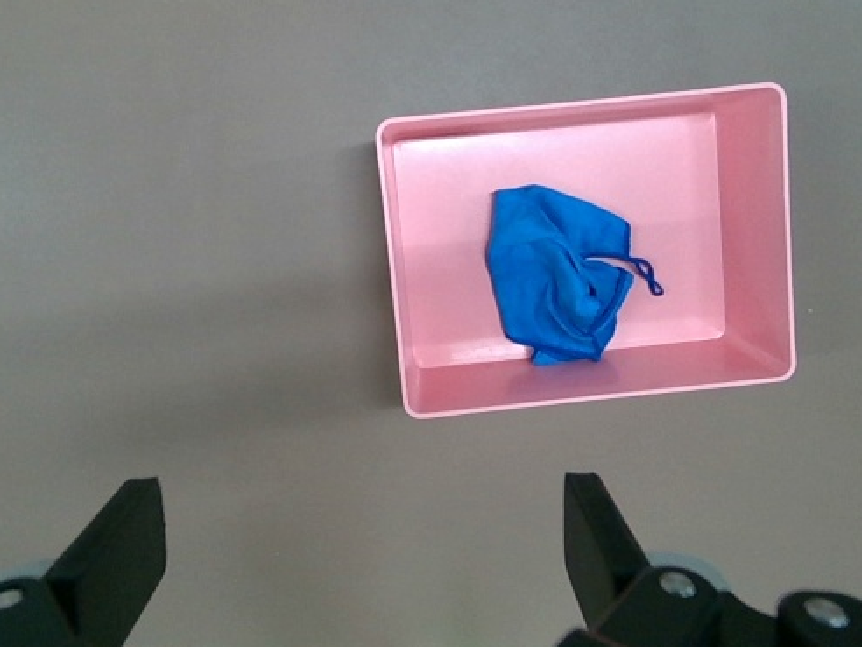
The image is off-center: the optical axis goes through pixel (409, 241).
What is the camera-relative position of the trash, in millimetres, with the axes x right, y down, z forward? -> (128, 29, 598)
